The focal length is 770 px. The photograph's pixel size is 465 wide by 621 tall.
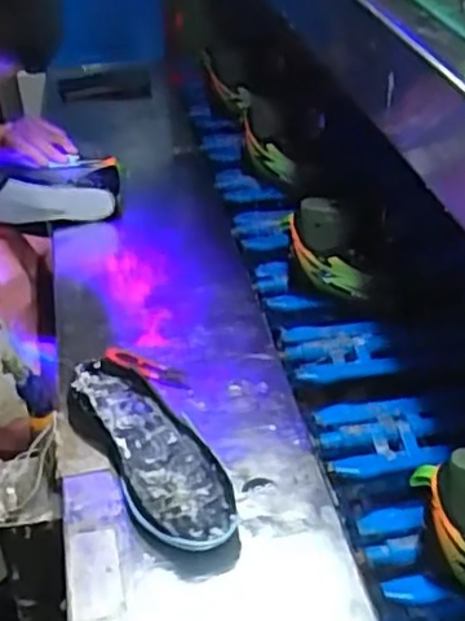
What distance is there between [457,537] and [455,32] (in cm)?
38.9

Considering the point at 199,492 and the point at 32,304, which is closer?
the point at 199,492

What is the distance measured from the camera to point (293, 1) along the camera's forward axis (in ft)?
2.748

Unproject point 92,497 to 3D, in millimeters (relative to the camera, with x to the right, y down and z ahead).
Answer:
(-129, 172, 708)

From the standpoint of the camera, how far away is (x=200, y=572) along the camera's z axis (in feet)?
2.143

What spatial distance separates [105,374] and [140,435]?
8.0 cm

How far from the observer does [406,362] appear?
0.933m

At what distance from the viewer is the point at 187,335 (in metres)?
0.902

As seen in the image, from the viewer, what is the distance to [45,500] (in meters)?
0.770

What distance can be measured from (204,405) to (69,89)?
0.884 metres

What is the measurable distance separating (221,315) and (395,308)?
8.58 inches

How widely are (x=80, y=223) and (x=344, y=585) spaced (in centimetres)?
66.3

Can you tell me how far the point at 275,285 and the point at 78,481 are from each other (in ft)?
1.453

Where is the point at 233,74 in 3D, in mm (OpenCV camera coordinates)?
(1, -451, 1496)

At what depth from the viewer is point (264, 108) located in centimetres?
128.8

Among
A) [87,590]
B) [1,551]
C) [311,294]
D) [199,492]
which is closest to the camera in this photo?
[87,590]

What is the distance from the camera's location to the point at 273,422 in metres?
0.787

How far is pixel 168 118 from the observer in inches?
62.85

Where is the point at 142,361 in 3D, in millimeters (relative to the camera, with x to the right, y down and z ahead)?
(-99, 57, 855)

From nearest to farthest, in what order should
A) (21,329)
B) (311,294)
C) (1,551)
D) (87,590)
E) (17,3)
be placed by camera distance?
(87,590) → (1,551) → (17,3) → (311,294) → (21,329)

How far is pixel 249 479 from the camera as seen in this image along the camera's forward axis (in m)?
0.723

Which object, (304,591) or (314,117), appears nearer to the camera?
(304,591)
